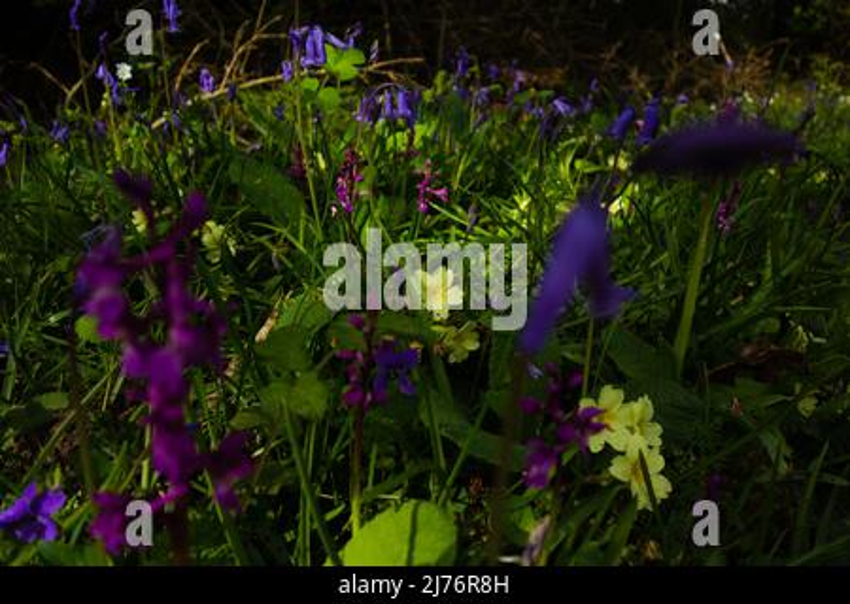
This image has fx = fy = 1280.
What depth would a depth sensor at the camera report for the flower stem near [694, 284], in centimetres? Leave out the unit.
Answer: 55.7
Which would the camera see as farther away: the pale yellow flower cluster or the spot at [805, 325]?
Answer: spot at [805, 325]
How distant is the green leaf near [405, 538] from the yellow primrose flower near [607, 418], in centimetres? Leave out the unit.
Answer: 11.2
